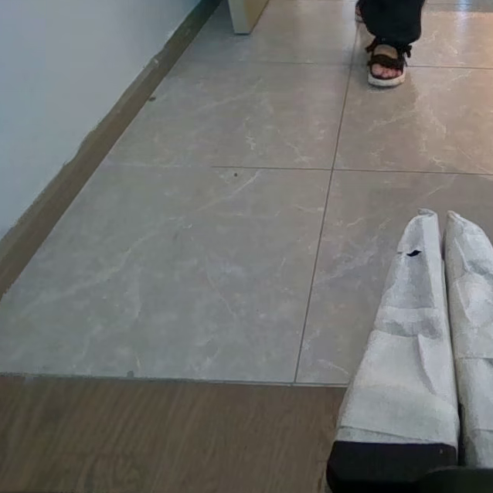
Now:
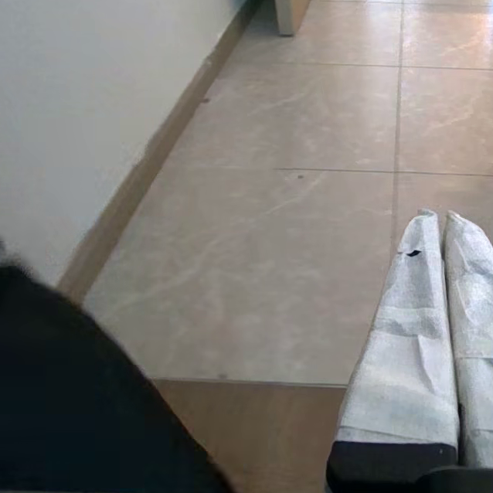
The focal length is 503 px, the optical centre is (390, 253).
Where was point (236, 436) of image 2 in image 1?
[138, 433]
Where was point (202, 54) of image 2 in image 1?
[148, 53]
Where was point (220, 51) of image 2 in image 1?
[170, 50]
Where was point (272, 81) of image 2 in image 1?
[221, 79]
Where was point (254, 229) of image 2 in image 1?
[183, 227]
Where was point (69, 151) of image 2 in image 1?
out of view
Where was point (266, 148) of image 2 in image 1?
[206, 147]
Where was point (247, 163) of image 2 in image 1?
[185, 161]
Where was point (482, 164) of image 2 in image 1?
[420, 162]
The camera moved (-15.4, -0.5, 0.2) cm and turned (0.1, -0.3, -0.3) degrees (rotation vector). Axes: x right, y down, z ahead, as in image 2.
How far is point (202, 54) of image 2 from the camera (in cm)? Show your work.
Same point in image 1: (148, 53)
Lens distortion: small
With the camera's turn undone = (148, 53) rotated by (-0.1, 0.3, 0.3) degrees = (152, 53)
Parallax in x = 152 − 202 = -50 px
Pixels from centre = 152 − 390 = -238 px
Depth = (focal length × move right − pixels from centre × move ahead) ÷ parallax = (503 × (-15.4) − (-238) × 0.2) ÷ (-50) = (-7746.2 − (-47.6)) ÷ (-50) = -7698.6 ÷ (-50) = 154.0 cm
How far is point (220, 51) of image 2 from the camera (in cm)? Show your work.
Same point in image 1: (170, 50)
Lens distortion: small
With the camera's turn undone = (170, 50) rotated by (-0.1, 0.3, 0.3) degrees = (174, 50)
Parallax in x = 174 − 220 = -46 px
Pixels from centre = 174 − 390 = -216 px
Depth = (focal length × move right − pixels from centre × move ahead) ÷ parallax = (503 × (-15.4) − (-216) × 0.2) ÷ (-46) = (-7746.2 − (-43.2)) ÷ (-46) = -7703 ÷ (-46) = 167.5 cm
